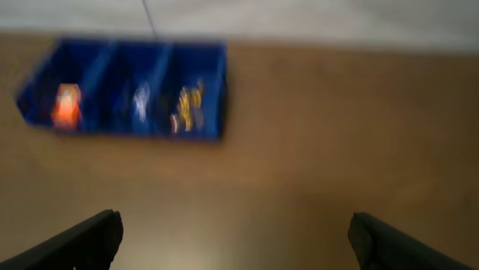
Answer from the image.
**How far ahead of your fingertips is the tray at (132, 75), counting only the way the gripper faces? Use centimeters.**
38.9 cm.

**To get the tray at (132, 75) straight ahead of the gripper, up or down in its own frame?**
Down.

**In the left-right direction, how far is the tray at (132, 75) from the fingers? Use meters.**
Left: 0.210 m.

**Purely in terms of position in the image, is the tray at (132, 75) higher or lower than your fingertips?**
Higher.

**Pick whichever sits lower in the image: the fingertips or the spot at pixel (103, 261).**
The spot at pixel (103, 261).

